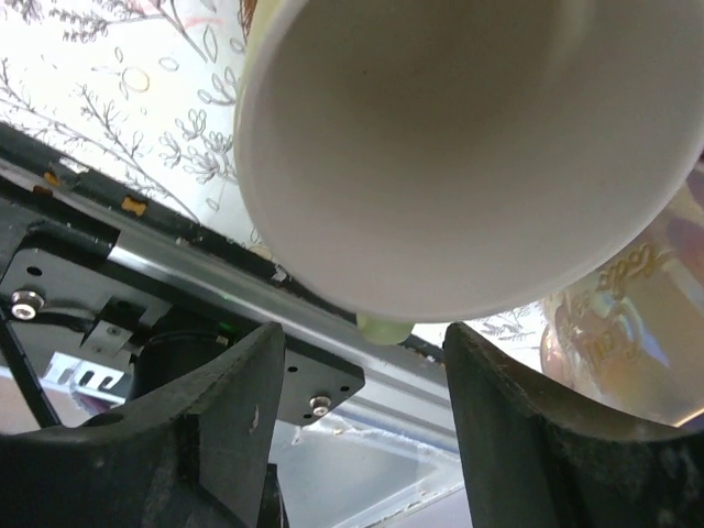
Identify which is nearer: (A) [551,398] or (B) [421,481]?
(A) [551,398]

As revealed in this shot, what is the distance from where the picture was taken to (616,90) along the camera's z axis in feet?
0.301

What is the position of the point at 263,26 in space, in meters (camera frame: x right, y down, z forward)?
(-0.012, -0.032, 0.065)

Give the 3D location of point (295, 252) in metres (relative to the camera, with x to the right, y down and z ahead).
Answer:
(-0.011, -0.002, 0.090)

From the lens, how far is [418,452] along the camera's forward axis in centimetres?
39.8

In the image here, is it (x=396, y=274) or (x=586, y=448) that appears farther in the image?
(x=396, y=274)

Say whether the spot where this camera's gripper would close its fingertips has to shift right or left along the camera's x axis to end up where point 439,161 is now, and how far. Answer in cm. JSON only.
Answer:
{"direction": "right", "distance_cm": 2.0}

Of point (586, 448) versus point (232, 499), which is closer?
point (586, 448)

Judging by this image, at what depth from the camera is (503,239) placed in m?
0.109

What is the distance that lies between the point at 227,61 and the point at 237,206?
0.064 meters

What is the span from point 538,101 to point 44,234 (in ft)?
0.688

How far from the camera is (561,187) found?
0.344 ft

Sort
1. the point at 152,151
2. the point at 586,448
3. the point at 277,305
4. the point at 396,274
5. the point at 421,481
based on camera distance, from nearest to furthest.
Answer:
the point at 586,448, the point at 396,274, the point at 152,151, the point at 277,305, the point at 421,481

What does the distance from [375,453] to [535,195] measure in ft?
1.087

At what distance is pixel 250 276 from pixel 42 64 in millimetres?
134

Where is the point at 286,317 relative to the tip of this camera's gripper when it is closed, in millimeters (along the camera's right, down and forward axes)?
(-41, 10, 124)

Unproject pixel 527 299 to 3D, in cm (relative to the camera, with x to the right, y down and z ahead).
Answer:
(3.8, 0.8, 10.2)

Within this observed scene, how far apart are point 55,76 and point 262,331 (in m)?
0.124

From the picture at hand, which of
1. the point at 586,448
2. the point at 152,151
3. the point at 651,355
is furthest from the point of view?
the point at 152,151

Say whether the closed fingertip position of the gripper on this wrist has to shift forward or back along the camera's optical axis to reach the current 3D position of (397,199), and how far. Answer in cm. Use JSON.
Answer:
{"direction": "back", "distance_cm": 3.0}

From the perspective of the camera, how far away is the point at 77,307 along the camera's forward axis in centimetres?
23.9

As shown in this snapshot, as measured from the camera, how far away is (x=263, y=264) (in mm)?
261

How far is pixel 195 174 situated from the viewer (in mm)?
202

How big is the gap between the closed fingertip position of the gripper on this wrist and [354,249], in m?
0.052

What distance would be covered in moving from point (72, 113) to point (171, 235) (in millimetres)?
77

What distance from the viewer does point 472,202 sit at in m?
0.117

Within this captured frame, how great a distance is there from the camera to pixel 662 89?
8.0 centimetres
